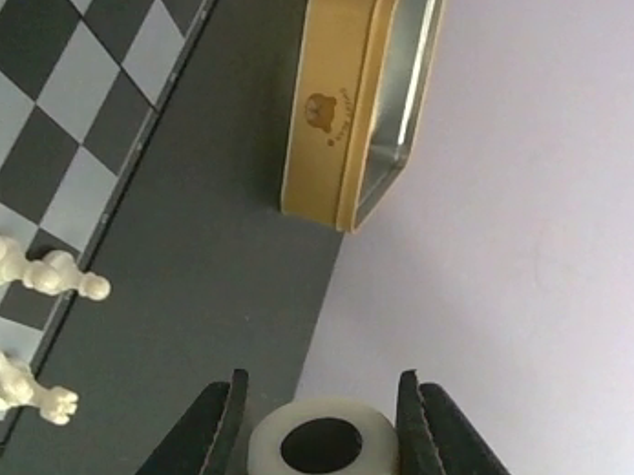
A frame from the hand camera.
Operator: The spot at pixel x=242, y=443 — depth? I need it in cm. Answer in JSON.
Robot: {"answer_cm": 9.0}
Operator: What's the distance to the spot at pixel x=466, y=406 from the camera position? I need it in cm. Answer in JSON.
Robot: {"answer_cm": 77.2}
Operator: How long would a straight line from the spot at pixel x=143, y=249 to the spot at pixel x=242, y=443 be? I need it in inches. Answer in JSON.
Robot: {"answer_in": 10.6}
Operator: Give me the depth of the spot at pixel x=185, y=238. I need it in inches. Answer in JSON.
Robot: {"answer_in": 15.3}
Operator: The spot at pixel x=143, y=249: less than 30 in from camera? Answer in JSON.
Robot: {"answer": true}
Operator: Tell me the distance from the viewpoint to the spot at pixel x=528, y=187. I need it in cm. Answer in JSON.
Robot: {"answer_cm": 77.2}
